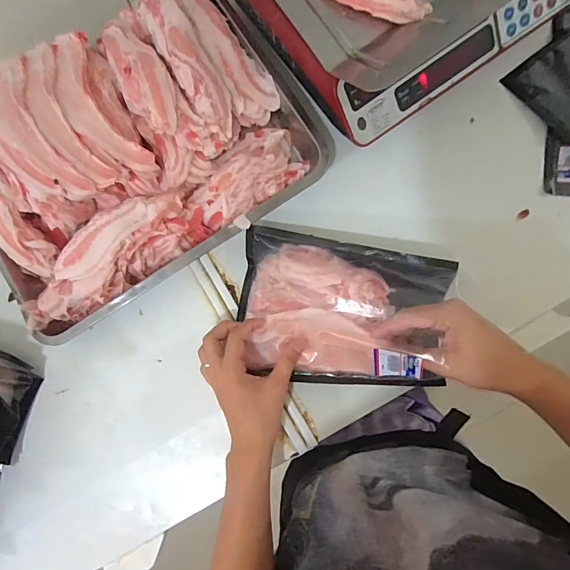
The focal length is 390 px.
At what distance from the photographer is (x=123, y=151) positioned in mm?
463

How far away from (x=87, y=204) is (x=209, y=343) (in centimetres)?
25.2

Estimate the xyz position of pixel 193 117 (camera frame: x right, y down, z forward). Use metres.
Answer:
(-0.114, -0.202, 0.477)

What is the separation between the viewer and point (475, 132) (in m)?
0.54

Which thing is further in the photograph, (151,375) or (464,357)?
(151,375)

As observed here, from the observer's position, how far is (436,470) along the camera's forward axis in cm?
40.6

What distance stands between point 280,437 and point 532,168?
1.510ft

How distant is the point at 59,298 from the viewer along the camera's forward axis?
1.536 ft

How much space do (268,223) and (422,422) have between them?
369 millimetres

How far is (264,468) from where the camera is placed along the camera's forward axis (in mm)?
411

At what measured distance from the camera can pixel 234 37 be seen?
50.8 cm

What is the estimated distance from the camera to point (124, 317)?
1.647 feet

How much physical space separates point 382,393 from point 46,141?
50.1 centimetres

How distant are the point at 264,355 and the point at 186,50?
38.0 centimetres

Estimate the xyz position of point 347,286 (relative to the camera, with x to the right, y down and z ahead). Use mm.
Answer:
(73, 3, 476)

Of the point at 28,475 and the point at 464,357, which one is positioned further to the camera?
the point at 28,475

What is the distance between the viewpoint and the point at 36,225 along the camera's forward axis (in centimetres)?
49.0

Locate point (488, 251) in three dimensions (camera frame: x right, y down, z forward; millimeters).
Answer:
(253, -40, 517)

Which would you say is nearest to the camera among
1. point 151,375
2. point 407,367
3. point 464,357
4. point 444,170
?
point 464,357

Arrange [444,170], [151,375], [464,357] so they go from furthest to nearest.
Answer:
[444,170] → [151,375] → [464,357]

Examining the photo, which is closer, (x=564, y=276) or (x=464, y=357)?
(x=464, y=357)

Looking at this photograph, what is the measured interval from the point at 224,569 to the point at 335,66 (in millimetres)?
540

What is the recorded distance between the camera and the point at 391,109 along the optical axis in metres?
0.49
